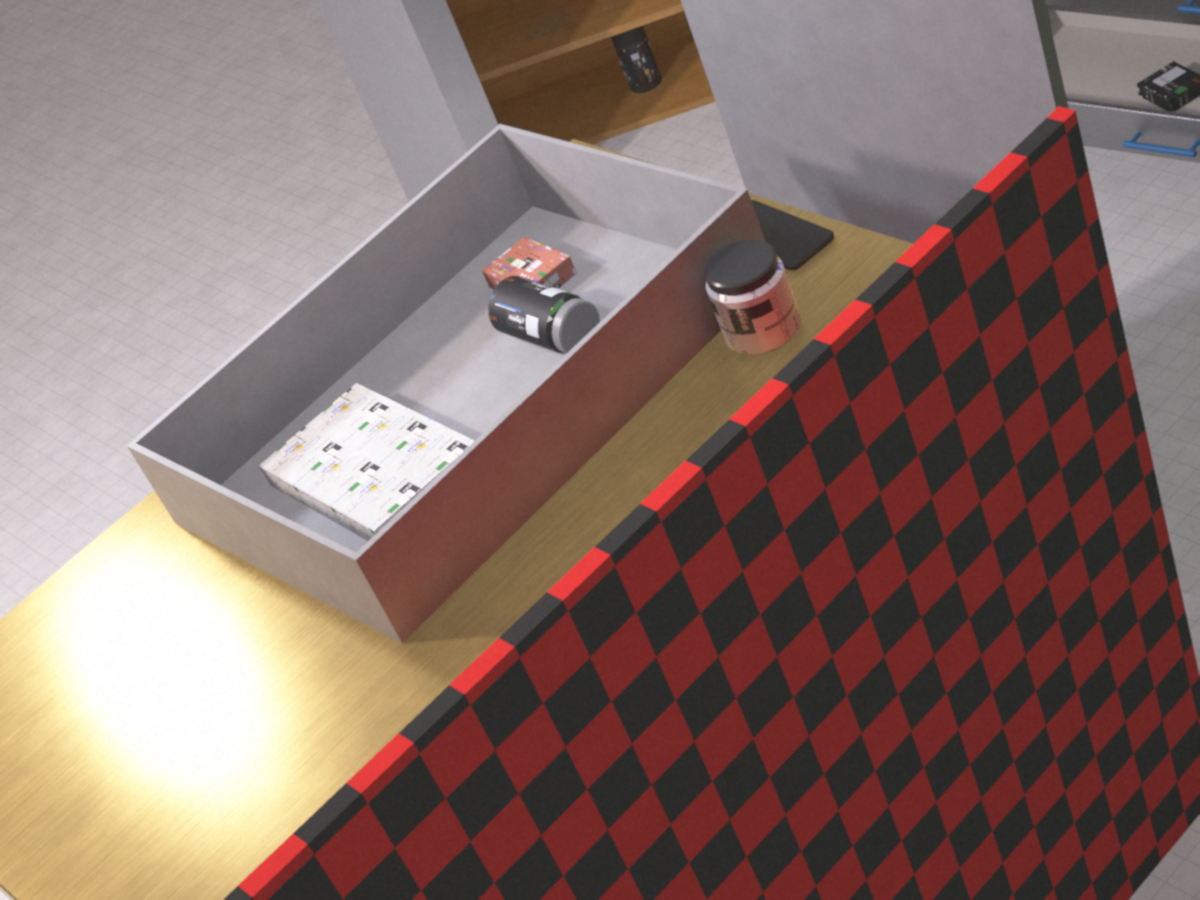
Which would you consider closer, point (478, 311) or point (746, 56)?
point (478, 311)

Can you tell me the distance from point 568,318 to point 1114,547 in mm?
636

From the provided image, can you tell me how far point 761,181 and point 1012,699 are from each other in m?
0.948

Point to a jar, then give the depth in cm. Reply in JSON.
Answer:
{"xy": [751, 297], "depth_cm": 224.9}

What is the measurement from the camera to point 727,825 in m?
2.017

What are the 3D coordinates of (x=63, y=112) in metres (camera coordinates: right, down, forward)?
(-1.257, -0.791, 5.097)

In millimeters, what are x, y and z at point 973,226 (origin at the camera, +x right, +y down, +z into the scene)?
(342, -205, 1993)

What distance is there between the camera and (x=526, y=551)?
2.191 meters

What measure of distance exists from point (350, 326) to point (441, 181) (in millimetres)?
203

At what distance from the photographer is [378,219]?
4291 millimetres

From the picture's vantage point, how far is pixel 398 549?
2.110 m

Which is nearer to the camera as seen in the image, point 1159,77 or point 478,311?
point 478,311

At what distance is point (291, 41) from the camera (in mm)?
4987

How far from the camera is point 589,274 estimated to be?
2507mm

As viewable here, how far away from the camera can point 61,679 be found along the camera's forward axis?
2279mm

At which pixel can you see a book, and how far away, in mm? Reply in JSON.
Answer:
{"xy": [363, 460], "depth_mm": 2332}

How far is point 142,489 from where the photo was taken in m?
3.874

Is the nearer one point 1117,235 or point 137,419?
point 1117,235

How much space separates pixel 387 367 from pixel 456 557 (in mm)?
402
